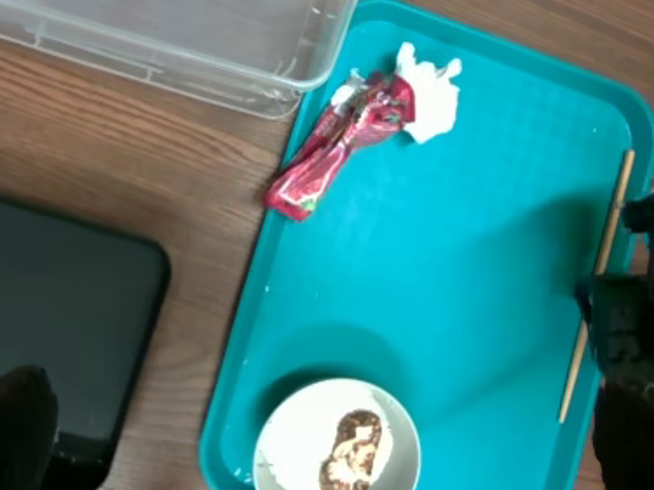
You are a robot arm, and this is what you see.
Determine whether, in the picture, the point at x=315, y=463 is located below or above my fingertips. below
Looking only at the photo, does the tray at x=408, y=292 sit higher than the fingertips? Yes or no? yes
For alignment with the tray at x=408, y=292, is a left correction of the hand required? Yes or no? no
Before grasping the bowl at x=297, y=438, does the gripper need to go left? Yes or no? yes
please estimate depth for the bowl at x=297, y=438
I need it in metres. 0.427
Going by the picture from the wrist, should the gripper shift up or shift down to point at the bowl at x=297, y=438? down
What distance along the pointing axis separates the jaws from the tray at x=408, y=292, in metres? 0.310
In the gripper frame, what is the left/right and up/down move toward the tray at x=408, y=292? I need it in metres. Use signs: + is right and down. 0.066, 0.200
